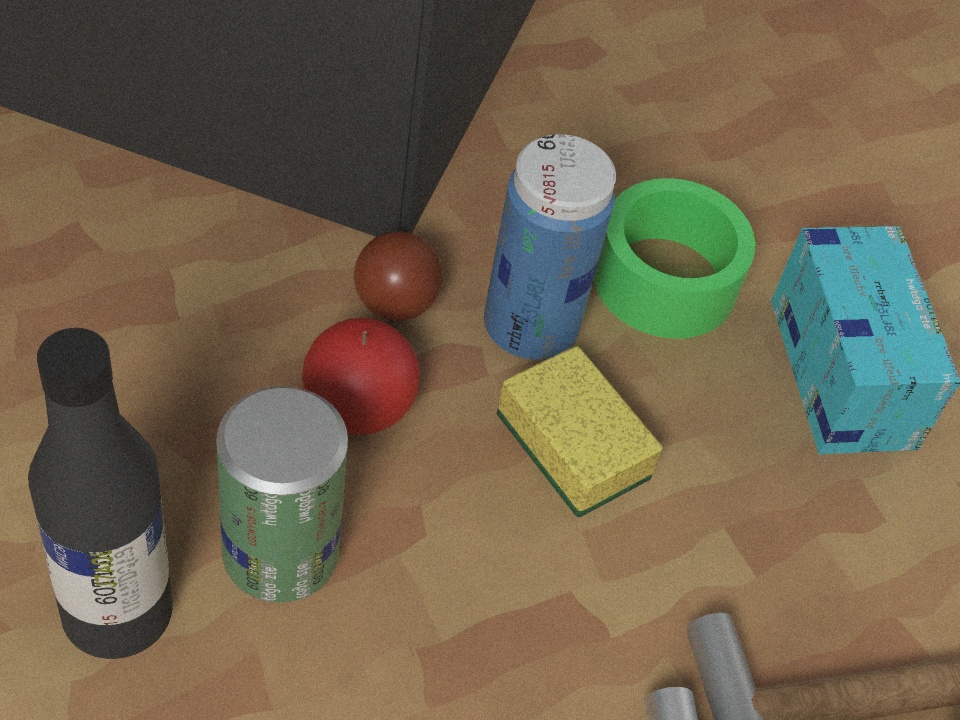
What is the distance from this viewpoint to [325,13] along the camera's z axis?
0.861 meters

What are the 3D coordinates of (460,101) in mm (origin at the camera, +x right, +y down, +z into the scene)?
(-13, -176, 1007)

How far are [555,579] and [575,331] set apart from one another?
0.169 m

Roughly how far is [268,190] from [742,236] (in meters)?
0.318

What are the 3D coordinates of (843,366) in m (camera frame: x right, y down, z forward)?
(0.218, 0.004, 0.886)

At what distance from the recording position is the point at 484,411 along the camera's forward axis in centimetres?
91.9

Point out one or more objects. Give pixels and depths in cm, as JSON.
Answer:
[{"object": "box", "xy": [863, 340], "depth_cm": 89.0}, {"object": "can", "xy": [281, 492], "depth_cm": 72.9}]

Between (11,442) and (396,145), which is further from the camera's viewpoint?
(396,145)

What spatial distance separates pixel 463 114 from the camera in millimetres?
1034

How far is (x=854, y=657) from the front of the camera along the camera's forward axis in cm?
84.5

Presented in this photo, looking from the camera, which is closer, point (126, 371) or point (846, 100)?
point (126, 371)

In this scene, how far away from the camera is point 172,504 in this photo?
854 mm

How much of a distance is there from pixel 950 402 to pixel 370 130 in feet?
1.363

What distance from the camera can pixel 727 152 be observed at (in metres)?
1.084

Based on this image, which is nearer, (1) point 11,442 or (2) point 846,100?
(1) point 11,442

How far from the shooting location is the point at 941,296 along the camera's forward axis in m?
1.022

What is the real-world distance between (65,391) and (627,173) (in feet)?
1.768

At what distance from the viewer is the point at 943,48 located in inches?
46.65
